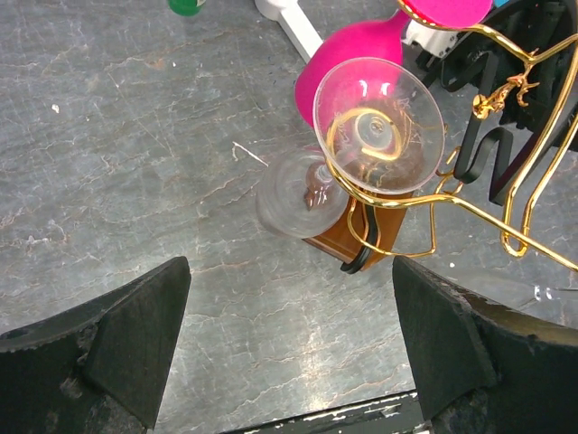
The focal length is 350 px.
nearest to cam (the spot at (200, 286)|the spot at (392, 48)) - the spot at (392, 48)
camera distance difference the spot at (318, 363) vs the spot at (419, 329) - 30.4 cm
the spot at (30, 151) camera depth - 37.9 cm
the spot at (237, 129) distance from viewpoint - 44.4 cm
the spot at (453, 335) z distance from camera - 9.2 cm
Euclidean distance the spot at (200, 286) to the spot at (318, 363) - 16.6 cm
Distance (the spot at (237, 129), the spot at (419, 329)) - 37.7 cm
